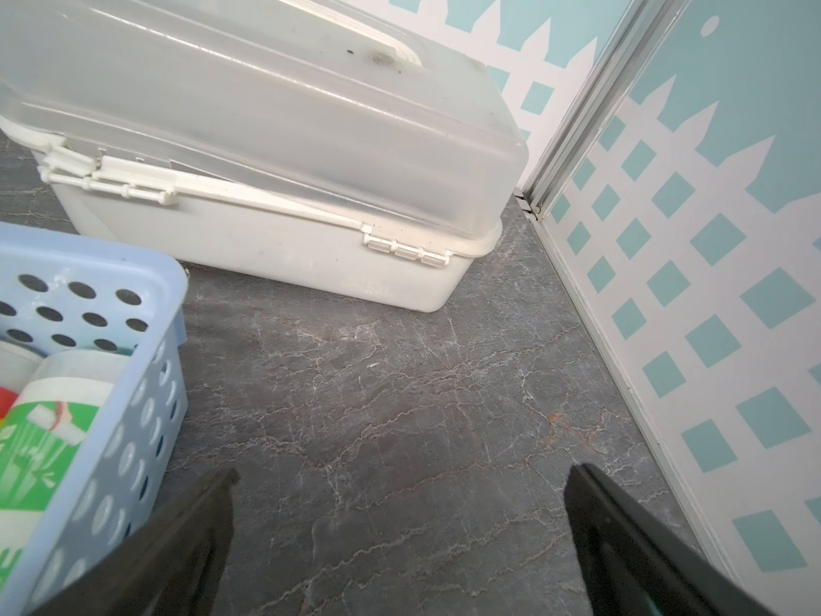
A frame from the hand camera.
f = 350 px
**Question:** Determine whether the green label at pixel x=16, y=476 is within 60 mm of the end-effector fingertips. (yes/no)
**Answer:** No.

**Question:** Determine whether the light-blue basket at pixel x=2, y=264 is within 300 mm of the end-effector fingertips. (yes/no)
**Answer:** Yes.

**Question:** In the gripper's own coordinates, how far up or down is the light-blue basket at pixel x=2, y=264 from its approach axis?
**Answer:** Up 45 mm.

